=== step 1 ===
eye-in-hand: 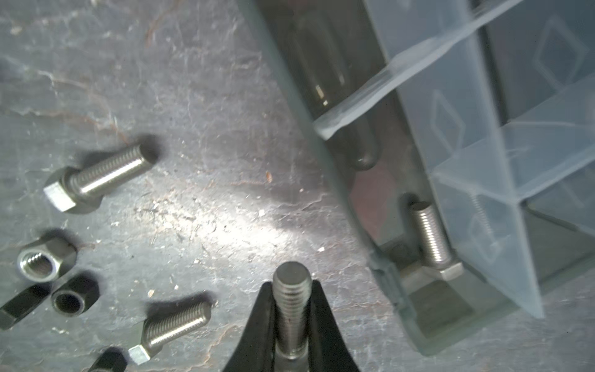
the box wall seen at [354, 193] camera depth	14.7 cm
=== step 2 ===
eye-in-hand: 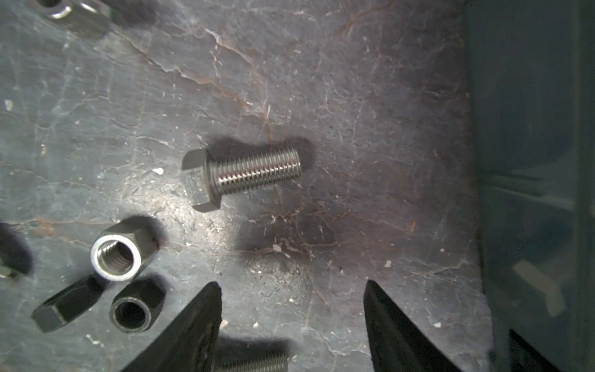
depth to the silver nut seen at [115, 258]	10.3 cm
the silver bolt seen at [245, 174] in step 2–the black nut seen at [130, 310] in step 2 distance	9.5 cm
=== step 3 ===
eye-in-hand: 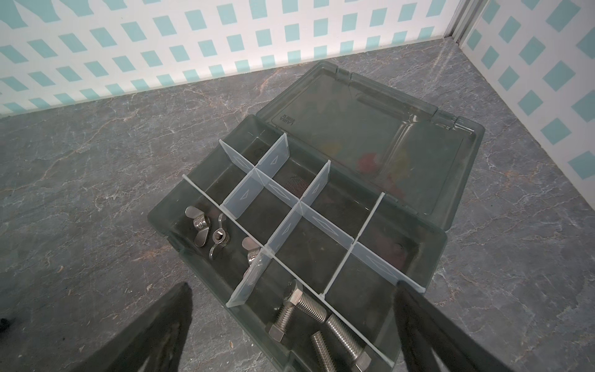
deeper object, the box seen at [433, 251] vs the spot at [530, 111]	the spot at [530, 111]
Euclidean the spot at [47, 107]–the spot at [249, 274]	61.3 cm
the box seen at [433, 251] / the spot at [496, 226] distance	11.4 cm
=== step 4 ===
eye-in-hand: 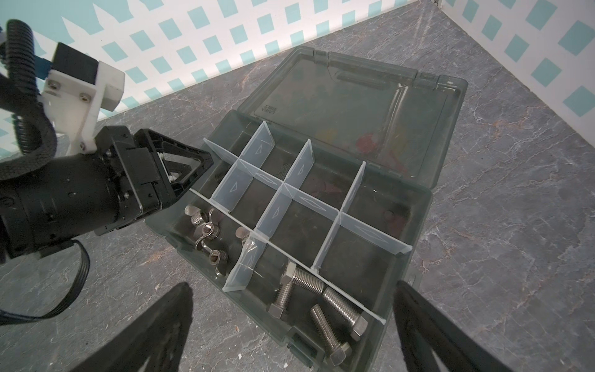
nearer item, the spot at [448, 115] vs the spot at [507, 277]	the spot at [507, 277]
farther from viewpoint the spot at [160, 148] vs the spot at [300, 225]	the spot at [300, 225]
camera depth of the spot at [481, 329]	20.2 cm
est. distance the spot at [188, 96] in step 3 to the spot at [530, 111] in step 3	63.1 cm
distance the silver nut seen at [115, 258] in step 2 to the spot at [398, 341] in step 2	12.7 cm
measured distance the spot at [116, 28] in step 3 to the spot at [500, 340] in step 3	71.1 cm
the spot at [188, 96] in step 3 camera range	43.0 cm
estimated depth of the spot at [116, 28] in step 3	39.0 cm
